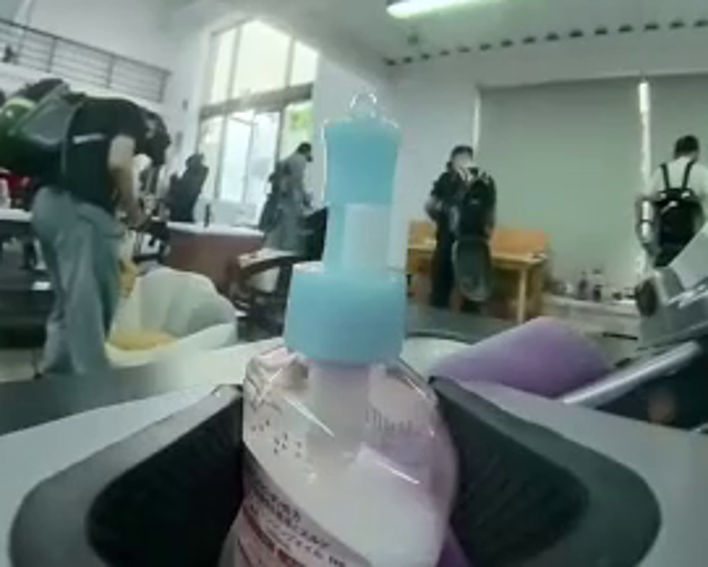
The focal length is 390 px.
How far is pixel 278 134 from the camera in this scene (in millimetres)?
5153

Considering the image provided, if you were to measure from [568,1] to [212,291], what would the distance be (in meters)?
3.608

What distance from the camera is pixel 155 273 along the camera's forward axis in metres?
2.063

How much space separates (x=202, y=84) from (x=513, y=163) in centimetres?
503.5

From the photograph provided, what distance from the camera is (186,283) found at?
2.059 metres

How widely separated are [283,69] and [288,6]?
7.691 feet

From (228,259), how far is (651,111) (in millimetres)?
4058

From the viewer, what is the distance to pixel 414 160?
177.28 inches

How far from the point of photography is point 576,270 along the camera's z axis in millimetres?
3788

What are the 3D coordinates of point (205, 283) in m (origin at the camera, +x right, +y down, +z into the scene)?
(-0.810, 0.019, 2.096)

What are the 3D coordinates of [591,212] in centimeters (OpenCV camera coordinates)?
(238.8, -62.1, 362.6)

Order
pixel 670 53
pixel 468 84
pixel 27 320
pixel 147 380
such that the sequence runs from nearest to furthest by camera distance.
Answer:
pixel 147 380
pixel 27 320
pixel 670 53
pixel 468 84

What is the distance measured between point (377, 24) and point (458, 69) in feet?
3.739

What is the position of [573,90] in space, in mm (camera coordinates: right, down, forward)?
(2325, -1902, 3497)

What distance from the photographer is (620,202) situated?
3449 mm

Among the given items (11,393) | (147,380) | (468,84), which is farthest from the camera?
(468,84)

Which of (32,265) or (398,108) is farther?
(398,108)

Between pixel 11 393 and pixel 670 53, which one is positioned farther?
pixel 670 53

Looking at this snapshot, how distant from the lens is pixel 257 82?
204.97 inches

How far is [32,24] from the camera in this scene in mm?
4720

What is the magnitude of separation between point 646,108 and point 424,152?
7.947 ft

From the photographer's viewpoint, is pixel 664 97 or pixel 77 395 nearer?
pixel 77 395

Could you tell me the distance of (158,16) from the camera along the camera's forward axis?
5740 millimetres
